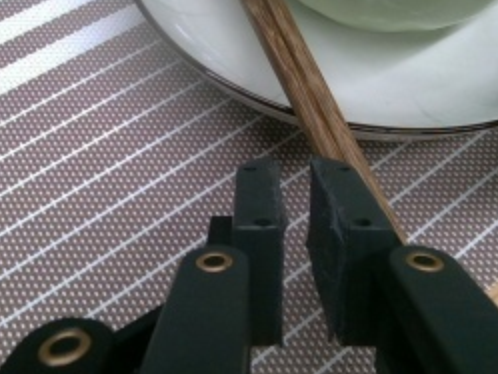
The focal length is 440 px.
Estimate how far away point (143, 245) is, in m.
0.135
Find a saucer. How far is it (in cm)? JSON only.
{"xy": [467, 81], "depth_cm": 15.2}
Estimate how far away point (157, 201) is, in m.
0.142
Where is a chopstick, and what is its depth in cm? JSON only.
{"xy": [287, 45], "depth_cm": 11.7}
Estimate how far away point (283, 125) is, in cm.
15.4
